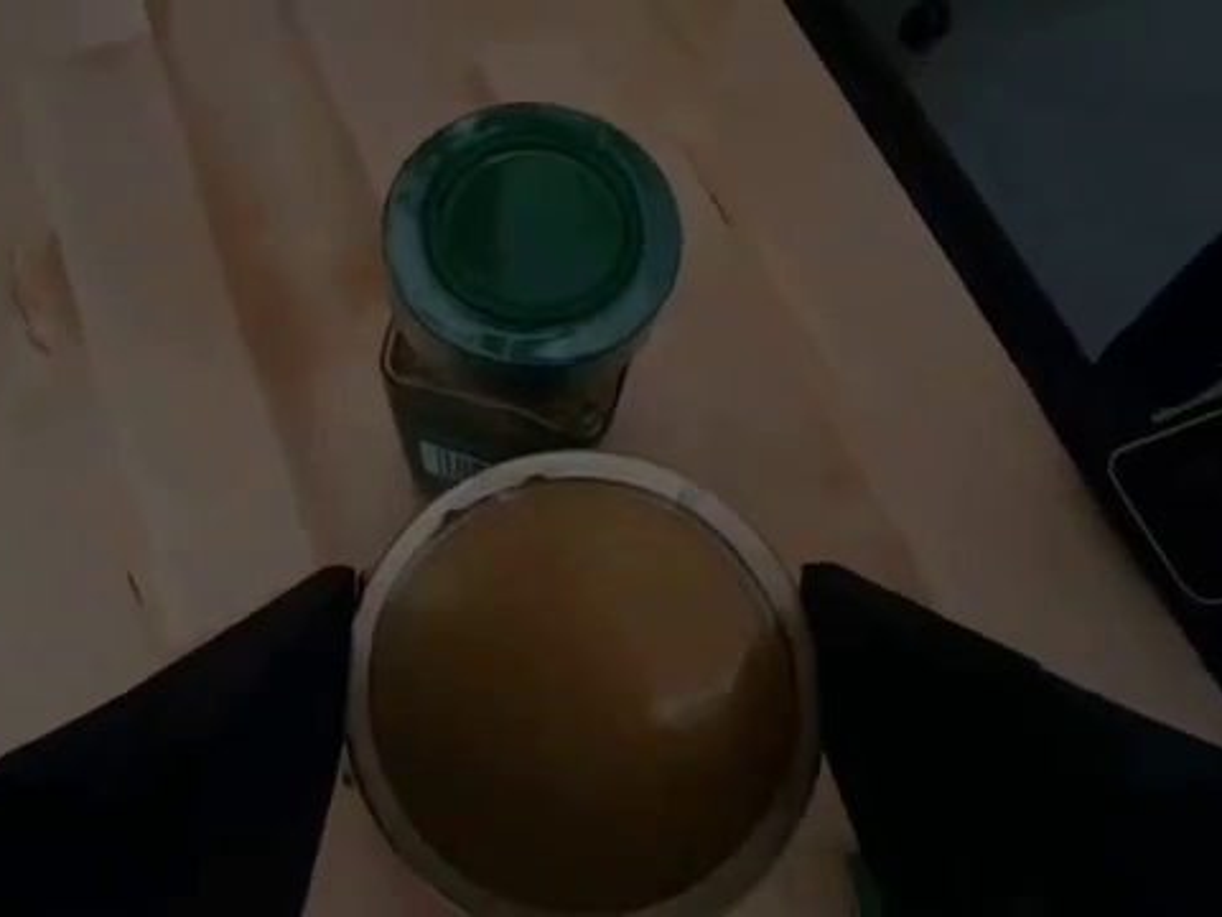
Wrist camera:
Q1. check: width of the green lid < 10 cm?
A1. Yes.

